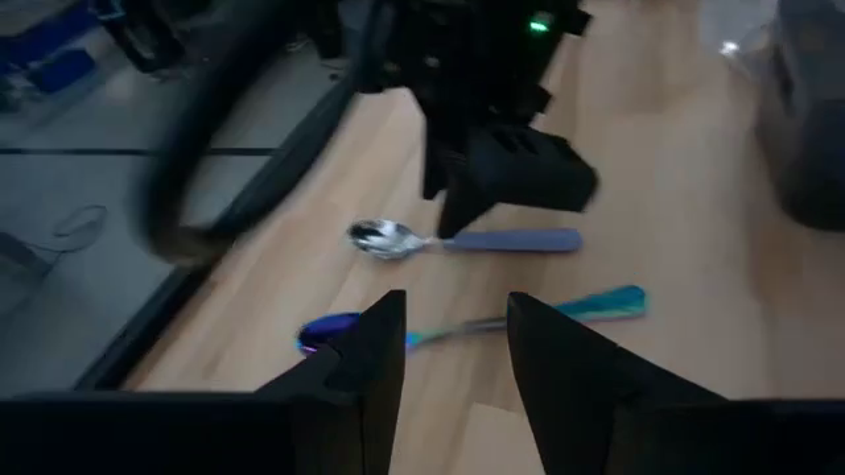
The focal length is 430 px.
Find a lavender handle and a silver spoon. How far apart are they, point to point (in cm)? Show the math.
Lavender handle: pixel (523, 239), depth ≈ 29.1 cm
Silver spoon: pixel (383, 238), depth ≈ 31.4 cm
Gap in the image plane ≈ 9.7 cm
Depth gap = 31.4 − 29.1 = 2.3 cm
Total distance = √(gap in the image plane² + depth gap²) = √(9.7² + 2.3²) = 10.0 cm
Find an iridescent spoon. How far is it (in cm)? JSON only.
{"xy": [617, 304], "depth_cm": 24.4}
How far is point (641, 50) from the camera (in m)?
0.421
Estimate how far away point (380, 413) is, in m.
0.072
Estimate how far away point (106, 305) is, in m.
1.818
